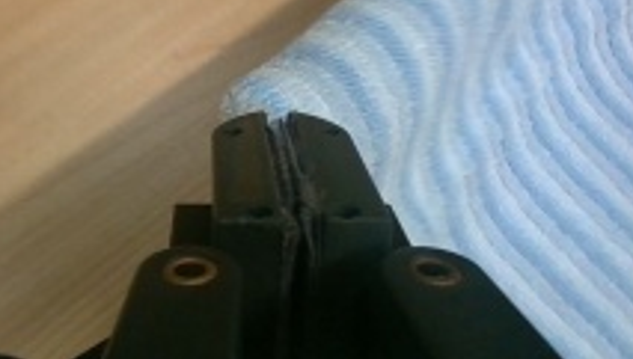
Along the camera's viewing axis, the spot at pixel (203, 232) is 9.0cm out.
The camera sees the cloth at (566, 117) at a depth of 24.3cm.
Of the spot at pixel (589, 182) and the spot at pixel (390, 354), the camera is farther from the spot at pixel (589, 182).
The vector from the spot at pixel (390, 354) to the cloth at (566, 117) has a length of 19.1cm.
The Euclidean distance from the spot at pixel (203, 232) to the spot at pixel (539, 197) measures 16.3cm.
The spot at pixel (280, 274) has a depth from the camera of 8.5cm.
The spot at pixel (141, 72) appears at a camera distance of 19.6cm.
